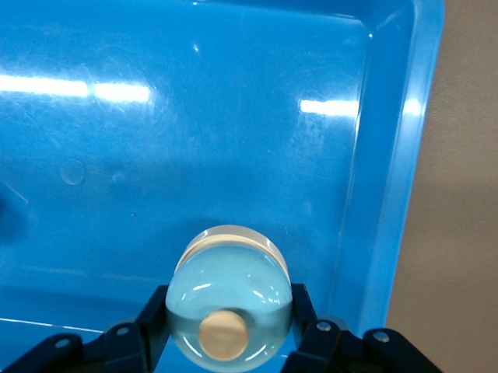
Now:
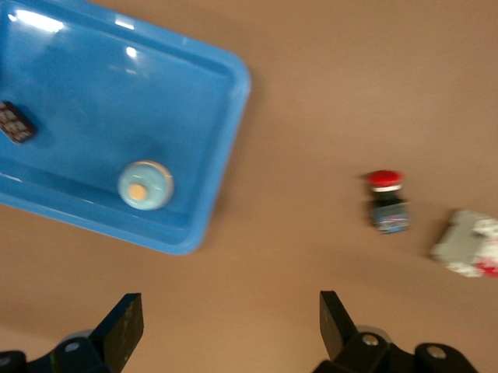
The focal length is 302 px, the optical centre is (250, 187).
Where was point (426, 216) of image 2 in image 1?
out of view
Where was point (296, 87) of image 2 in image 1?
out of view
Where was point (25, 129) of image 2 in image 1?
out of view
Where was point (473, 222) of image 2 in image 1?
out of view
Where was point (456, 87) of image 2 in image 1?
out of view
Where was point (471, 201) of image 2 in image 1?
out of view
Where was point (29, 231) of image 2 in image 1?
out of view
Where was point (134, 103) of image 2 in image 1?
[177, 121]
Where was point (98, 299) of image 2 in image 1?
out of view
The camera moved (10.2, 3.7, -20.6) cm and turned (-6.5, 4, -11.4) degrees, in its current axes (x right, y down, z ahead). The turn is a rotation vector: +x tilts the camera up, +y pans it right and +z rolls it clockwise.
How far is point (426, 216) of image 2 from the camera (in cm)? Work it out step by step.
Match in image 1: out of view, so can't triangulate
Depth ≈ 41.8 cm
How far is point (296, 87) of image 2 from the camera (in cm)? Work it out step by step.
Match in image 1: out of view, so can't triangulate
Depth ≈ 37.4 cm
